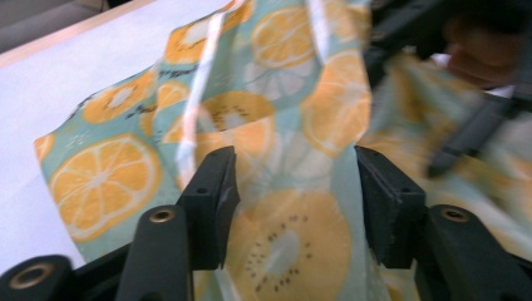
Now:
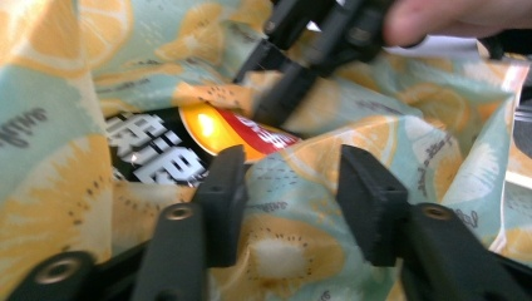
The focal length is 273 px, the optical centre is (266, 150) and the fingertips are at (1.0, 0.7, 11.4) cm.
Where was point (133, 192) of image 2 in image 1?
[297, 148]
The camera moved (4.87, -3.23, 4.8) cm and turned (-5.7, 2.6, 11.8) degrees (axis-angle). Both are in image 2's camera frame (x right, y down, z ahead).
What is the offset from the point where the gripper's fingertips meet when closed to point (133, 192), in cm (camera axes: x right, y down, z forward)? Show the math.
Match in image 1: (297, 148)
Lens distortion: small
Corrected for the turn = (297, 148) rotated by (5.7, -2.6, -11.8) degrees = (281, 116)
Disparity in x = 281 - 133 = 148 px
Pixels from centre = 281 - 266 = 15 px
Depth = (focal length * move right - pixels from centre * move ahead) / disparity = (273 * 4.87 - 15 * 4.8) / 148 = (1329.51 - 72) / 148 = 1257.51 / 148 = 8.5 cm
Right of the camera = (x - centre x) * depth / focal length = (133 - 266) * 8.5 / 273 = -4.1 cm
Down from the camera = (y - centre y) * depth / focal length = (192 - 150) * 8.5 / 273 = 1.3 cm
From the fingertips = (right, down, depth) - fingertips = (-4.1, 1.3, 8.5) - (1.0, 0.7, 11.4) = (-5.1, 0.6, -2.9) cm
Between the fingers? no
